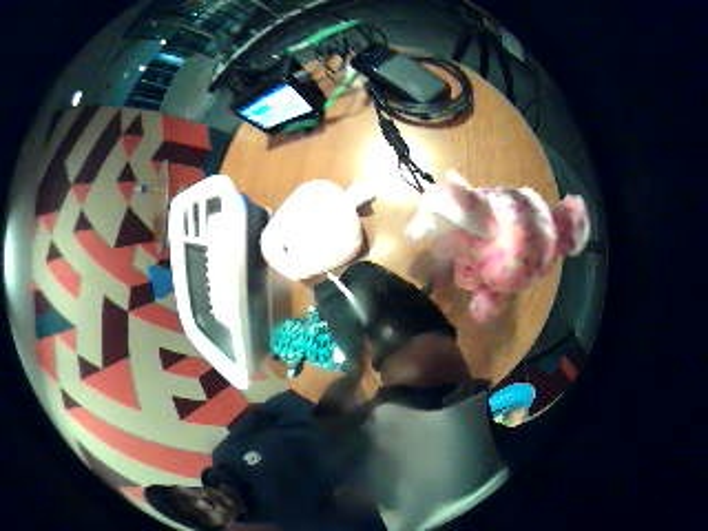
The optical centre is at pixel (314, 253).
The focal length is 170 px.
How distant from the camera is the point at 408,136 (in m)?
0.201

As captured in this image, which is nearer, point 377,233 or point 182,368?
point 377,233

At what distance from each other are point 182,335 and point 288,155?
199.1cm

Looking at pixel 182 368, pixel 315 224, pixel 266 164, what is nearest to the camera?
pixel 315 224

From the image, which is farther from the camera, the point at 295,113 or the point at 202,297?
the point at 202,297

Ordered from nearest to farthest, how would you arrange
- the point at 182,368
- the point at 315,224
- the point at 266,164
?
the point at 315,224, the point at 266,164, the point at 182,368

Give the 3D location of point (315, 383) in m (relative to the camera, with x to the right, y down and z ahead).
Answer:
(0.002, 0.289, 0.321)

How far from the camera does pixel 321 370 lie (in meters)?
0.308

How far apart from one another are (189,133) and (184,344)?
8.475 ft

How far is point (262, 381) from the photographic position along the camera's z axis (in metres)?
1.241

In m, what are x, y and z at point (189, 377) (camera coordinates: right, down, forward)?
(-1.055, 1.045, 1.017)

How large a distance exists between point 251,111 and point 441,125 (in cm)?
31.3

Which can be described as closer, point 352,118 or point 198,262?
point 352,118

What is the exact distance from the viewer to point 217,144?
2066 mm

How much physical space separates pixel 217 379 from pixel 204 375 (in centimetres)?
12.7

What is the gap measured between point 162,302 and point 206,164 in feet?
6.433

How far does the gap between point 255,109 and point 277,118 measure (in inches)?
1.78

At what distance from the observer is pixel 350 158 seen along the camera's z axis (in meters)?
0.248

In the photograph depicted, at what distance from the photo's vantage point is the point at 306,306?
1.004 feet

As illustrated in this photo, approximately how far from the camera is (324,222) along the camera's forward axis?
19.6cm

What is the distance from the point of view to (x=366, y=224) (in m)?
0.247

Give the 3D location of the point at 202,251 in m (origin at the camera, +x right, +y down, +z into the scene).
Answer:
(-0.310, -0.007, 0.422)

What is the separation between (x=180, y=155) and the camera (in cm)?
168.7
